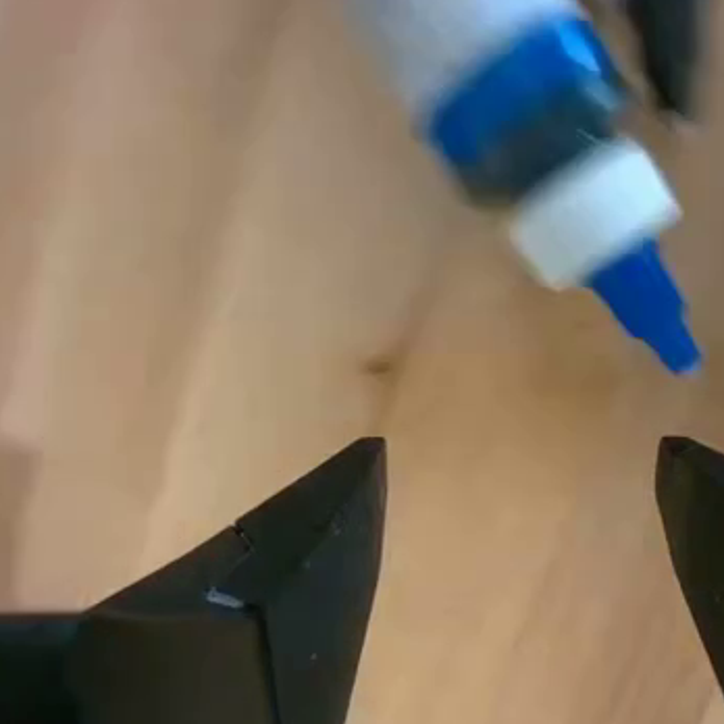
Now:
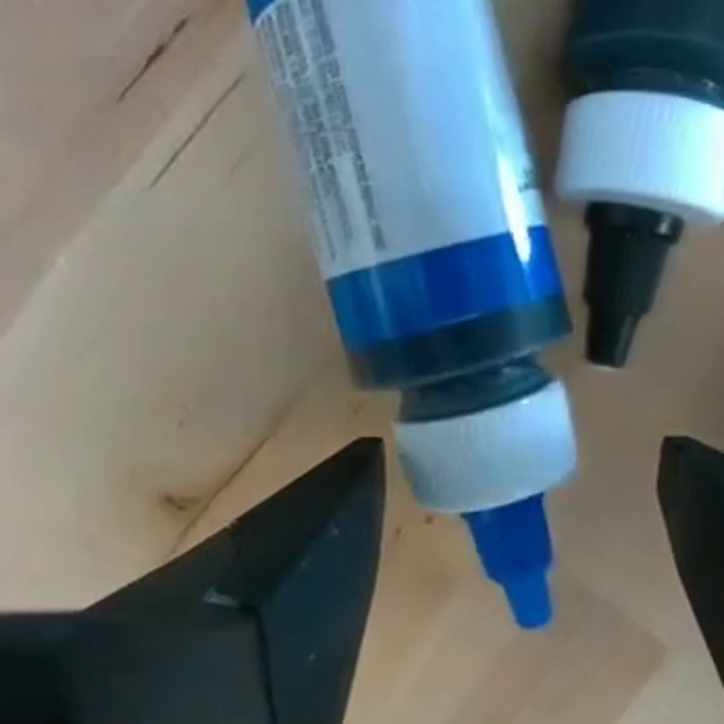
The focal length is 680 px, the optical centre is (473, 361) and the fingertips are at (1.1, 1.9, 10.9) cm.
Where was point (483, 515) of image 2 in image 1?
[606, 279]
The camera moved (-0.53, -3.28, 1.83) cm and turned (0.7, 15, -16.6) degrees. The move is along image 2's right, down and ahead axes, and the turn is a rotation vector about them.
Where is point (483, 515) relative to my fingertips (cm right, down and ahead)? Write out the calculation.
Same point in image 1: (606, 279)
Lens distortion: small
With the camera's turn undone = (606, 279) rotated by (-0.7, -15, 16.6) degrees = (445, 304)
Shift in y = 304 - 515 = -211 px
Pixels from centre = 304 - 361 = -57 px
Depth = (focal length · move down - pixels from centre · move ahead) / shift = (680 · (-3.28) - (-57) · 1.83) / (-211) = (-2230.4 - (-104.31)) / (-211) = -2126.09 / (-211) = 10.1 cm
Right of the camera = (x - centre x) · depth / focal length = (483 - 473) · 10.1 / 680 = 0.1 cm
Down from the camera = (y - centre y) · depth / focal length = (515 - 361) · 10.1 / 680 = 2.3 cm
Offset = (right, down, depth) - fingertips = (0.1, 2.3, 10.1) - (1.1, 1.9, 10.9) = (-1.0, 0.4, -0.8) cm
Between the fingers? yes
